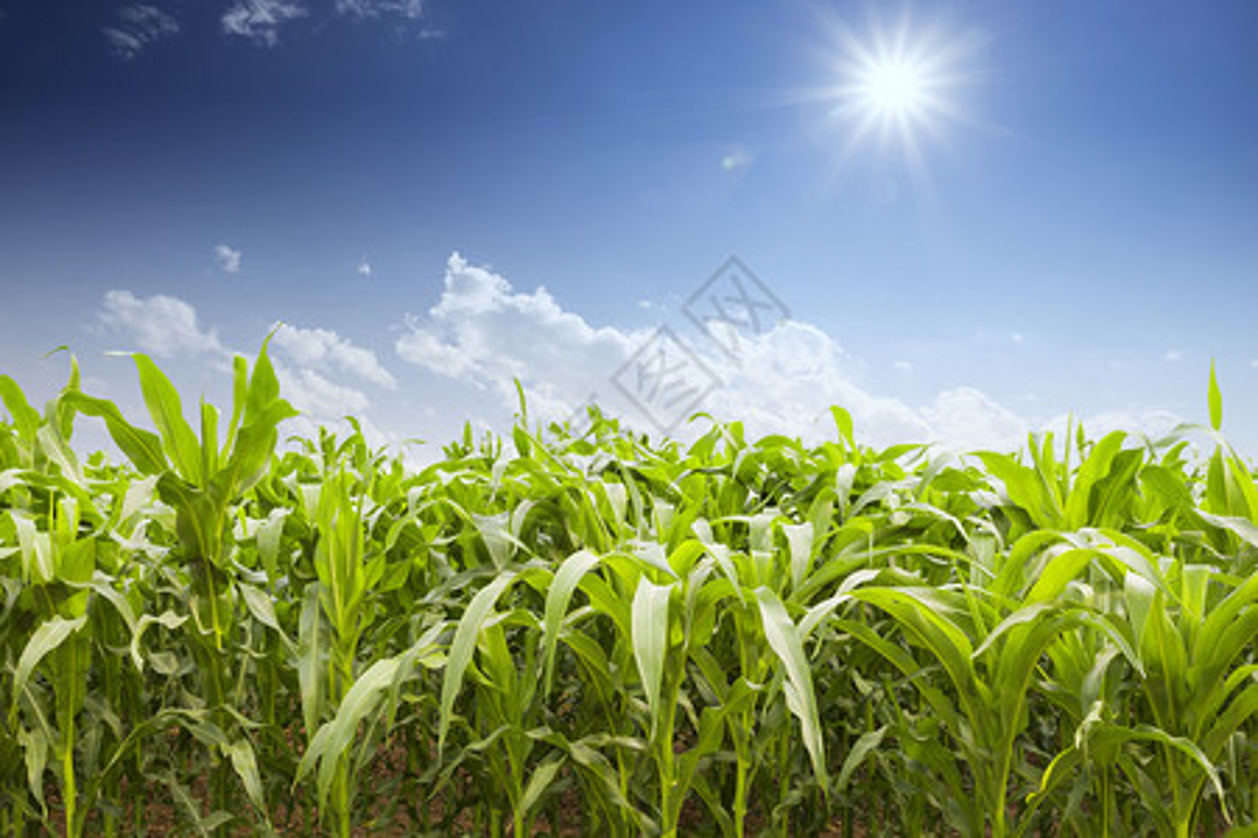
Question: Quick check: width of the green leaf seen at [795, 674]? Tell me briefly.
Answer: Just about 0.06 metres.

Question: Depth-wise, which is further back, the tall corn plant seen at [202, 518] or the green leaf seen at [795, 674]? Tell me briefly.
Answer: It would be the tall corn plant.

Question: In the real world, how long is the tall corn plant seen at [202, 518]? Tell me briefly.
Answer: Around 1.49 metres long.

Question: Estimate the true distance between the tall corn plant seen at [202, 518] and the green leaf seen at [795, 674]. Tell me briefly.
Answer: My estimate is 2.05 metres.

